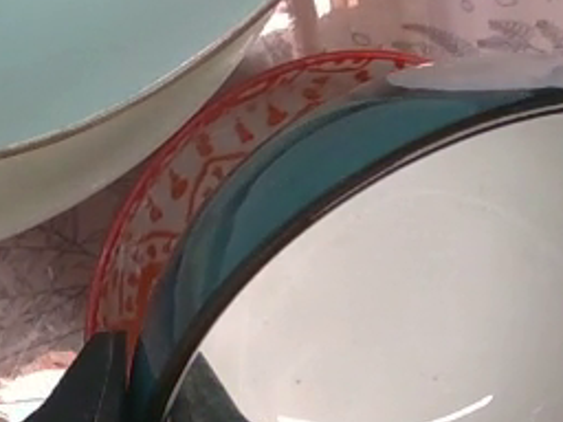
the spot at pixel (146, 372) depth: 0.115m
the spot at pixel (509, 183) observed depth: 0.151m
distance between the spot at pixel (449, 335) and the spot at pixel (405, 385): 0.013m
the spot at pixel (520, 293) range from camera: 0.165m
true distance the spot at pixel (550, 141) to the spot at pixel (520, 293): 0.034m
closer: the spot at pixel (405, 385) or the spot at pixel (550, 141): The spot at pixel (550, 141)
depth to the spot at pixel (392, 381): 0.168m
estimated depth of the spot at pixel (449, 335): 0.167m
